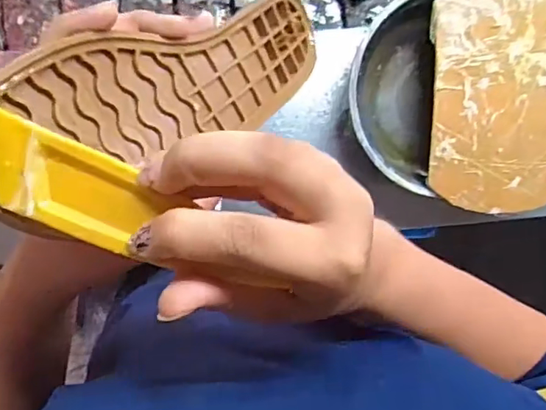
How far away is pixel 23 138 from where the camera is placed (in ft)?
0.651

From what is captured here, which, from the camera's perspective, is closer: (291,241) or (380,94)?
(291,241)

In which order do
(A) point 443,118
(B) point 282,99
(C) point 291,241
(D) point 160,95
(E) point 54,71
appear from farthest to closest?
1. (A) point 443,118
2. (B) point 282,99
3. (D) point 160,95
4. (E) point 54,71
5. (C) point 291,241

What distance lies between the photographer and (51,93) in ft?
0.746

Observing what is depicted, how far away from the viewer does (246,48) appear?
306 millimetres

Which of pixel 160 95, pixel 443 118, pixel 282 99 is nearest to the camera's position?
pixel 160 95

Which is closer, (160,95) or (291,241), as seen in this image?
(291,241)

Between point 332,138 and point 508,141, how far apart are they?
19.0cm

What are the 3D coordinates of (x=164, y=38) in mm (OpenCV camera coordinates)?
(-53, -82, 268)

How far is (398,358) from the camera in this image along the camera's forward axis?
0.842ft

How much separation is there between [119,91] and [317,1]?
0.452 m

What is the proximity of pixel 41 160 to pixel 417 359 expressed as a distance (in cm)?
19.0

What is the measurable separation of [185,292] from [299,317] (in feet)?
0.174

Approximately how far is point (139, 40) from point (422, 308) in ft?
0.671

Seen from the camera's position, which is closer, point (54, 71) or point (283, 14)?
point (54, 71)

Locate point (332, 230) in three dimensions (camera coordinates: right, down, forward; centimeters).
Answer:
(2.2, 0.9, 19.6)

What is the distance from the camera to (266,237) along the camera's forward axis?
18.3cm

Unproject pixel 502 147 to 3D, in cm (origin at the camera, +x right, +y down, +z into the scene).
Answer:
(24.3, -6.1, 57.0)

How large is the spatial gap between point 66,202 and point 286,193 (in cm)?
8.3

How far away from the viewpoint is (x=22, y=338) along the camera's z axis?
0.284m

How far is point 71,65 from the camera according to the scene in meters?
0.234

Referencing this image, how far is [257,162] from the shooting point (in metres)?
0.177

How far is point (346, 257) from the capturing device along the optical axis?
0.634 feet
